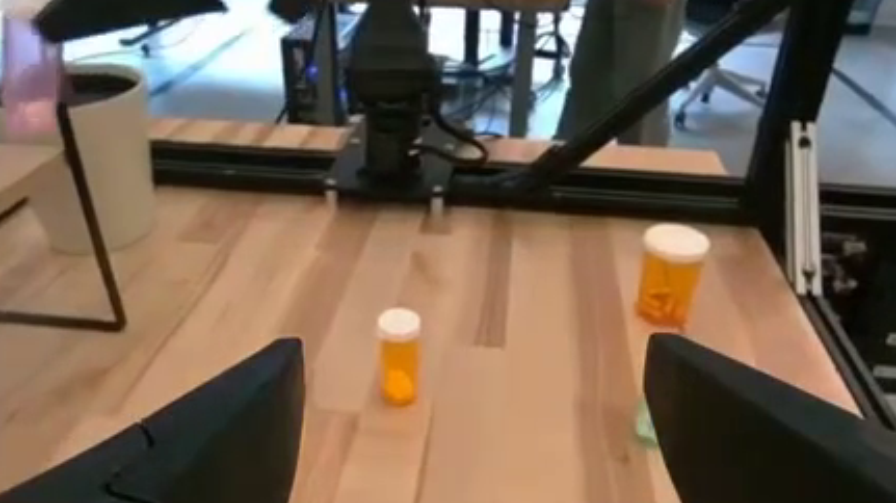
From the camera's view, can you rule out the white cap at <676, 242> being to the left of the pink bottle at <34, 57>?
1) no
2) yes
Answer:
2
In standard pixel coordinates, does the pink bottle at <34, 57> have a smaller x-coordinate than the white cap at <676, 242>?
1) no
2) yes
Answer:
2
